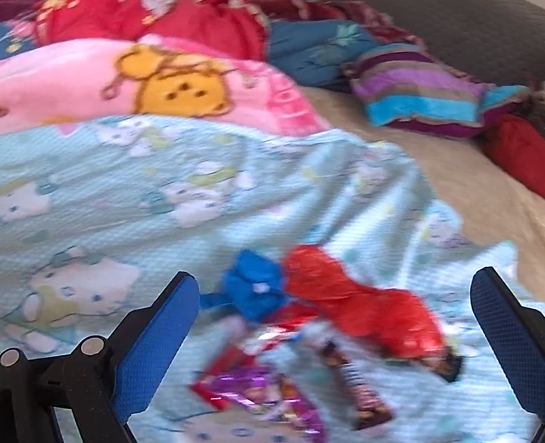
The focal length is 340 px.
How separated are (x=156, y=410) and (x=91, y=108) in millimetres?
398

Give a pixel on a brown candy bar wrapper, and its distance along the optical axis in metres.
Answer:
[358,390], 0.220 metres

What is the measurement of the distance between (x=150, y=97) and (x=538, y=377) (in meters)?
0.514

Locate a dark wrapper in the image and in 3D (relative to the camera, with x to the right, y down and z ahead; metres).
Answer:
[443, 364], at (0.138, 0.126, 0.241)

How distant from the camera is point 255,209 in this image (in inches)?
14.43

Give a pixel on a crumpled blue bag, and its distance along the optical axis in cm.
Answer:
(254,285), 27.8 cm

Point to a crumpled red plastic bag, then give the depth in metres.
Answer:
[364, 301], 0.262 metres

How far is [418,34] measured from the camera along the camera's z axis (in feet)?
4.641

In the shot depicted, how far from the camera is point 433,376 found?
253mm

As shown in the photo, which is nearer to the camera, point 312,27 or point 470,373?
point 470,373

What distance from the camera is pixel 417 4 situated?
1386mm

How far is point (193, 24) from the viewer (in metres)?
0.622

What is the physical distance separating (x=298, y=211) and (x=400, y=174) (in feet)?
0.764

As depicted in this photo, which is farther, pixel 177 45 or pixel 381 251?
pixel 177 45

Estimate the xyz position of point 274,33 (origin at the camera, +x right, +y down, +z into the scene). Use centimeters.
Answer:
(-1.0, -44.4, 71.7)

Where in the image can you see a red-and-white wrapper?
(242,357)

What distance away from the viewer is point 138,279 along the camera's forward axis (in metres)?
0.272

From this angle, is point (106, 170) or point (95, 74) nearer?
point (106, 170)

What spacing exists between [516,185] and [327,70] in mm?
575

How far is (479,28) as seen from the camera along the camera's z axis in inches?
46.22

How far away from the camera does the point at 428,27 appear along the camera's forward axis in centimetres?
136.6

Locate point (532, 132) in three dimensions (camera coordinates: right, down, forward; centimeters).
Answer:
(66.1, -21.7, 65.6)

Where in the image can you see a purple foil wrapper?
[270,395]
